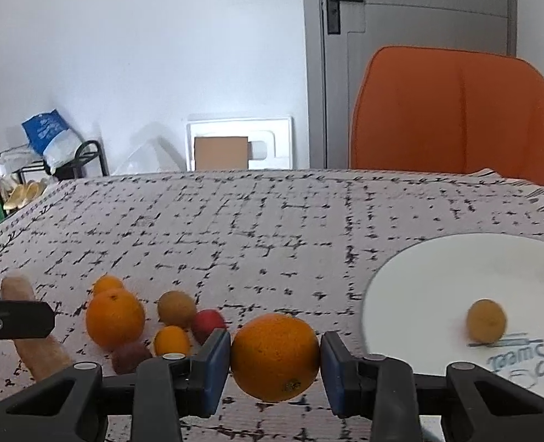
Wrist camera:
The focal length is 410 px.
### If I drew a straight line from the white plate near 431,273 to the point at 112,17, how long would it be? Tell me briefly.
73.3in or so.

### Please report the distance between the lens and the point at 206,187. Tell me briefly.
That's 19.8in.

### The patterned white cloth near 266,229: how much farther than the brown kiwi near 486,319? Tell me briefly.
Roughly 6.5in farther from the camera.

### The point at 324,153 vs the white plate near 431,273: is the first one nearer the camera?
Nope.

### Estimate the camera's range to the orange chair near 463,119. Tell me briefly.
The orange chair near 463,119 sits about 28.5in away.

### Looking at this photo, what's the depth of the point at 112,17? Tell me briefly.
The camera is 63.4in from the point at 112,17.

